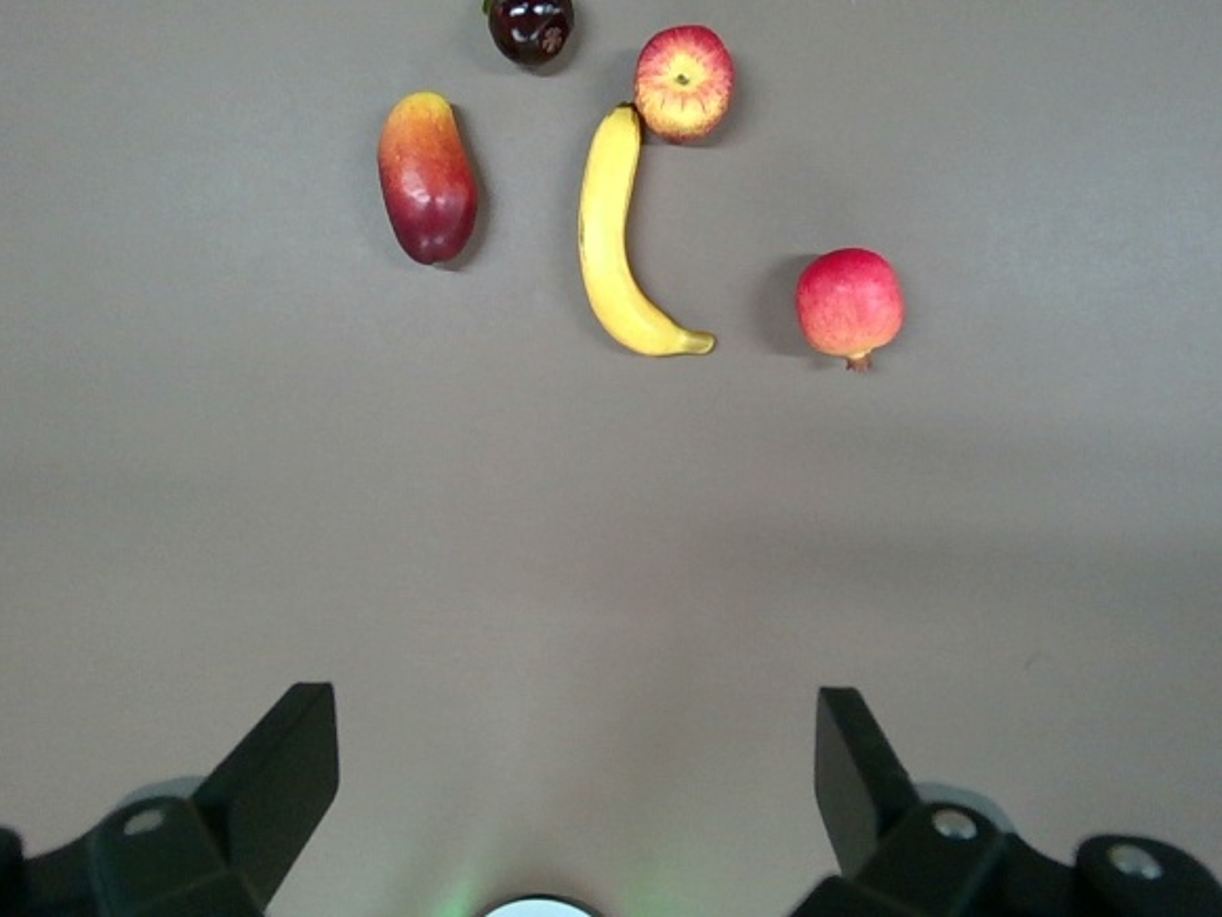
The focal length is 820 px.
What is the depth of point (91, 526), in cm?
68.3
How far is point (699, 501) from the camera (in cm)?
66.1
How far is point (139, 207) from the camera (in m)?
0.640
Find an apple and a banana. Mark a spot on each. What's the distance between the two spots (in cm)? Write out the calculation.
Apple: pixel (684, 74), depth ≈ 55.2 cm
Banana: pixel (623, 308), depth ≈ 60.3 cm
Offset across the image ≈ 15.8 cm
Depth offset = 60.3 − 55.2 = 5.1 cm
Distance = √(offset across the image² + depth offset²) = √(15.8² + 5.1²) = 16.6 cm
